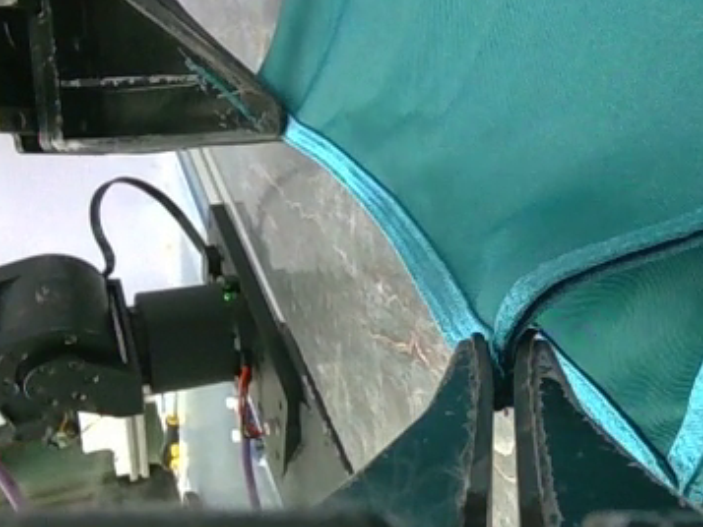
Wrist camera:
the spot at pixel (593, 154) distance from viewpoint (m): 0.189
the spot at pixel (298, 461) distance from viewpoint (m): 0.487
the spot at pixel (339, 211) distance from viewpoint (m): 0.375
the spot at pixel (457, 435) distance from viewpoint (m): 0.098
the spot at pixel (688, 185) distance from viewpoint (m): 0.161
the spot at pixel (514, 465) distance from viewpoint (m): 0.090
